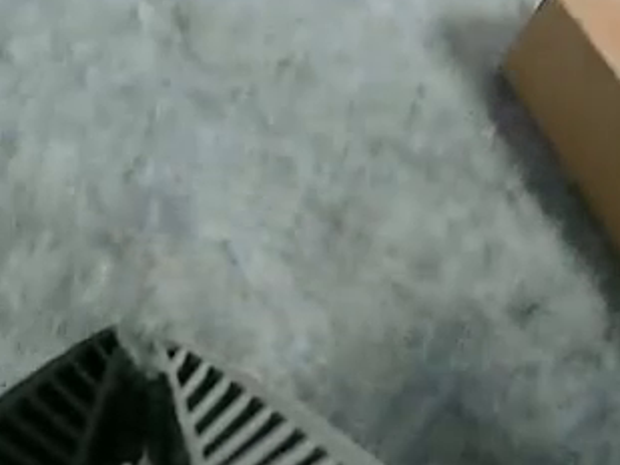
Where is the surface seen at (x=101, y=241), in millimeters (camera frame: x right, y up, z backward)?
(-53, -2, -226)

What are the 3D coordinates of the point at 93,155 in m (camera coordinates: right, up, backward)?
(-0.059, 0.021, -0.243)

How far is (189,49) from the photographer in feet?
0.94

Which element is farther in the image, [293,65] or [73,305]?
[293,65]

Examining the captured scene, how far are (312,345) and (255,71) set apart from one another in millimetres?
102

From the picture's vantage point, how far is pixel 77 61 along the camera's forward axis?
0.862 ft

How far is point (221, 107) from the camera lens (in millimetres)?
275

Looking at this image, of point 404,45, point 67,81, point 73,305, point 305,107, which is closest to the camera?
point 73,305

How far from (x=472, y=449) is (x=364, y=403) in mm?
30

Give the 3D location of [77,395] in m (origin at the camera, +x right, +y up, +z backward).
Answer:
(-0.030, -0.021, -0.116)

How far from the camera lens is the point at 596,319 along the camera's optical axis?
28.2cm

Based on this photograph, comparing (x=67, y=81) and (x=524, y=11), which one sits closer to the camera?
(x=67, y=81)

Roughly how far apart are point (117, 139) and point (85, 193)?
0.02 m

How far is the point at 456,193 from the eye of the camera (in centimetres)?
29.3

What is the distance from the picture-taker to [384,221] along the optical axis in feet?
0.89

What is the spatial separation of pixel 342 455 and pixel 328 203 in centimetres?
16.8

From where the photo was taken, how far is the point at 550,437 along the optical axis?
246mm

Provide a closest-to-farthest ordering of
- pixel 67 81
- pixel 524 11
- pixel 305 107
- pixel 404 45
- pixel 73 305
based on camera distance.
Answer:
pixel 73 305, pixel 67 81, pixel 305 107, pixel 404 45, pixel 524 11

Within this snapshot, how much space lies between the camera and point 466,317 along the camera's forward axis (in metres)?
0.26

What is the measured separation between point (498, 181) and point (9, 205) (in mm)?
161

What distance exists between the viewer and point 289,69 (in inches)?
11.81

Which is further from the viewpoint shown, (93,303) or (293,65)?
(293,65)

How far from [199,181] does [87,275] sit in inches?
1.91
